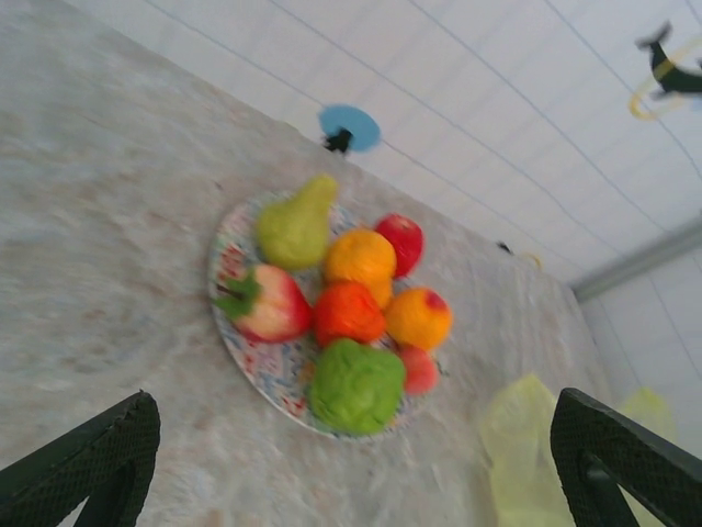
400mm forward along the gripper axis — would that still leave it short of the green apple at pixel (353, 384)?
[A] Yes
[B] No
=> B
